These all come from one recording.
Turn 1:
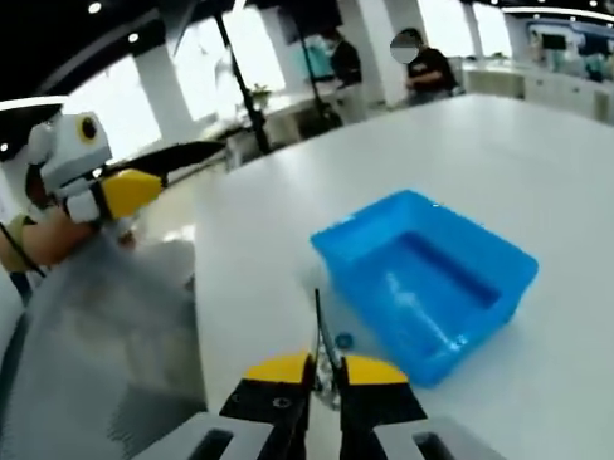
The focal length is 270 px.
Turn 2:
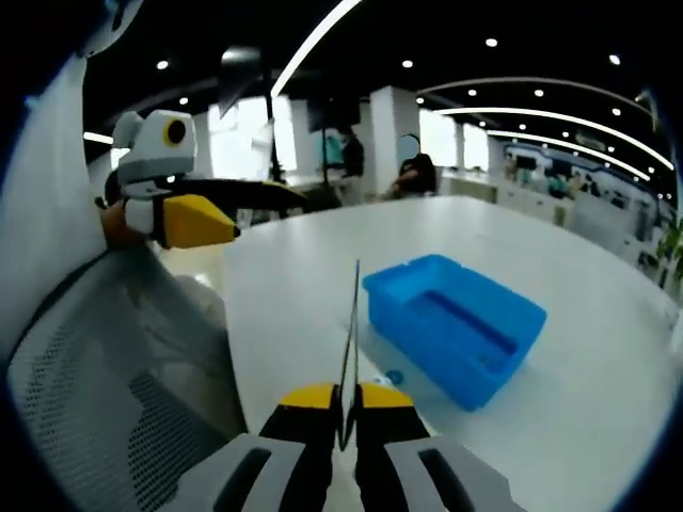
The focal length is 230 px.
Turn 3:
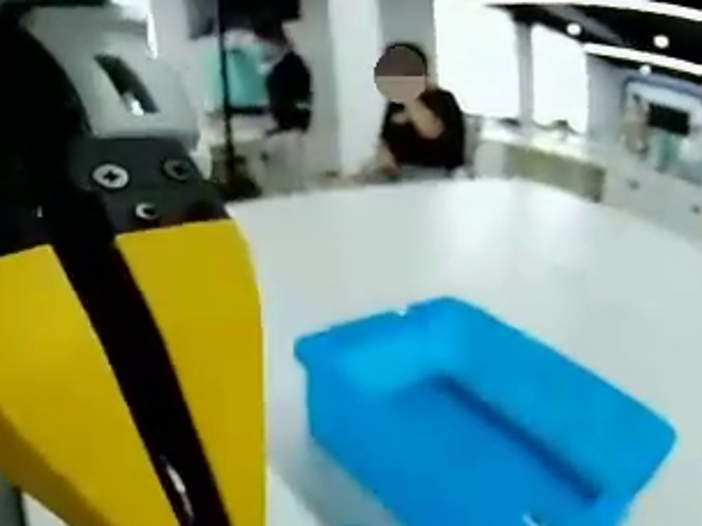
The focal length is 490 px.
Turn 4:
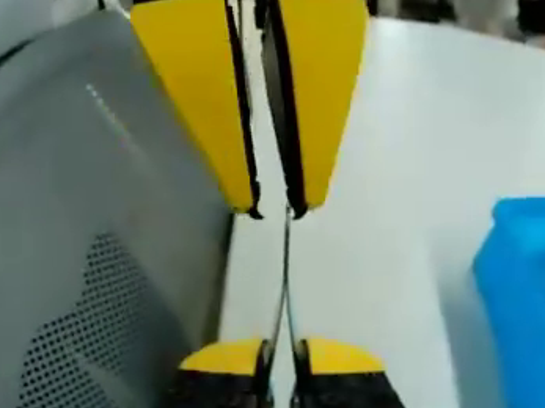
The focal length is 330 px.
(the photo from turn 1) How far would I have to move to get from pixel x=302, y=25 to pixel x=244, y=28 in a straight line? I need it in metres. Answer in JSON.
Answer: {"answer_m": 2.66}
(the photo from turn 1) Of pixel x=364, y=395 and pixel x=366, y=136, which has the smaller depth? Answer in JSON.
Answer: {"answer": "pixel x=364, y=395"}
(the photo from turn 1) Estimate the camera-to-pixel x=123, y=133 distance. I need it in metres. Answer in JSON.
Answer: {"answer_m": 3.33}
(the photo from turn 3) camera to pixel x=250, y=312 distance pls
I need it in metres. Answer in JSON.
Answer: {"answer_m": 0.07}
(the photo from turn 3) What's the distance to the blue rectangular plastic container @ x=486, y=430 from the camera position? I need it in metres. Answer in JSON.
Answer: {"answer_m": 0.26}
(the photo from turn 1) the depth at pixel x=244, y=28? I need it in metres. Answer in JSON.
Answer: {"answer_m": 3.16}
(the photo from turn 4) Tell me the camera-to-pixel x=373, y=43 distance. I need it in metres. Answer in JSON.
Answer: {"answer_m": 0.46}
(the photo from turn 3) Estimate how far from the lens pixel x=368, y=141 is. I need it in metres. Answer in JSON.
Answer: {"answer_m": 4.03}
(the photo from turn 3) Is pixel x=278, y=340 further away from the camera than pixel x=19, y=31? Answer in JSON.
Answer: {"answer": true}
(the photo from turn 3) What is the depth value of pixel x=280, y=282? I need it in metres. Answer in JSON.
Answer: {"answer_m": 0.47}
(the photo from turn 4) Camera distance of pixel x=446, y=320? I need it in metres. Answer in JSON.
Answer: {"answer_m": 0.17}
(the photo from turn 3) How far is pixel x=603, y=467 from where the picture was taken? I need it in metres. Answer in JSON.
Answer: {"answer_m": 0.22}
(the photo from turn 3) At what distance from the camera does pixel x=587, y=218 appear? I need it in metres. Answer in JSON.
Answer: {"answer_m": 0.88}
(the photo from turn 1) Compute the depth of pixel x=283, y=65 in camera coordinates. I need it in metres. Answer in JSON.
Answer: {"answer_m": 3.61}
